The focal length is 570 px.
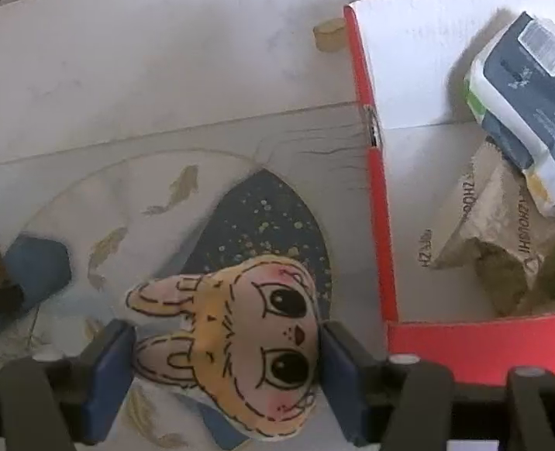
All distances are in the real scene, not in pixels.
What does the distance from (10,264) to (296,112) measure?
0.799 ft

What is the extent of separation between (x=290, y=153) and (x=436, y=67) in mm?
120

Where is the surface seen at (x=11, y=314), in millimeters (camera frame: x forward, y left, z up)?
(366, 182, -63)

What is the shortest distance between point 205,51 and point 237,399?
0.426m

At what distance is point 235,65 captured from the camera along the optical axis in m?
0.482

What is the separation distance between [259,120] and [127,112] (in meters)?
0.120

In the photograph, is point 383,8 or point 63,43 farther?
point 63,43

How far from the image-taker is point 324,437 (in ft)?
0.936

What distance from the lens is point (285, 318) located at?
136 millimetres

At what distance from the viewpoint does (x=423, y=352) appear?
0.212 meters

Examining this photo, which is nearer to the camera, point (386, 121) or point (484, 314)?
point (484, 314)

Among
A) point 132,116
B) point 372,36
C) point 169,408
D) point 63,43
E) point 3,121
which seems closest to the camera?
point 169,408

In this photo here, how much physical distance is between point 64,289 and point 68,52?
0.976ft

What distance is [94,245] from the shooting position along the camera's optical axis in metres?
0.392

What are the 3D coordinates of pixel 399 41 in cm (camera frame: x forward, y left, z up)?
(33.9, -7.7, 11.2)

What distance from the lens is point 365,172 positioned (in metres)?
0.386

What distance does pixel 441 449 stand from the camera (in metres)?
0.070

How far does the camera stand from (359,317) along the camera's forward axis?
32.4 cm

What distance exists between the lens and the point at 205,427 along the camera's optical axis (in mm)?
300

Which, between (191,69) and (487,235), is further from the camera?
(191,69)

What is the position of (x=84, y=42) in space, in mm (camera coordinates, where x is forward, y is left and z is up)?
(559, 200, 191)

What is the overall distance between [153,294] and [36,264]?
11.26 inches

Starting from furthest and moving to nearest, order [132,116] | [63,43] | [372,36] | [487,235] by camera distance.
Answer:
1. [63,43]
2. [132,116]
3. [372,36]
4. [487,235]
